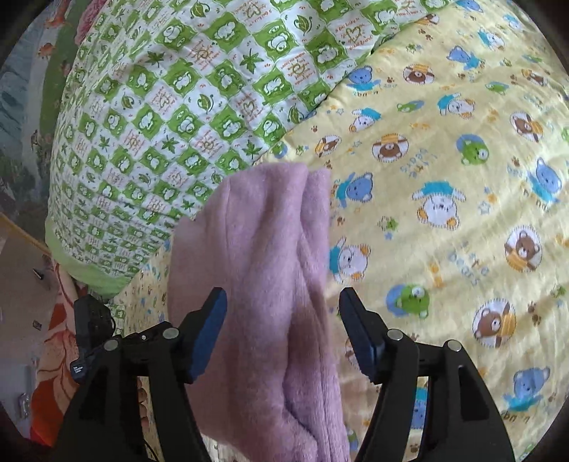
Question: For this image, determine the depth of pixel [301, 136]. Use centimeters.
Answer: 22.7 centimeters

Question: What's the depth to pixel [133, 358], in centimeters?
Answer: 6.1 centimeters

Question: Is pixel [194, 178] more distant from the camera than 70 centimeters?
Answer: No

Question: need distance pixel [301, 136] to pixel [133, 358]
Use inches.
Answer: 9.6 inches

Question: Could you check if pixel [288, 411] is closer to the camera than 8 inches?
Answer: Yes

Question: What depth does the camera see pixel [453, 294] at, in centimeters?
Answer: 9.5 centimeters

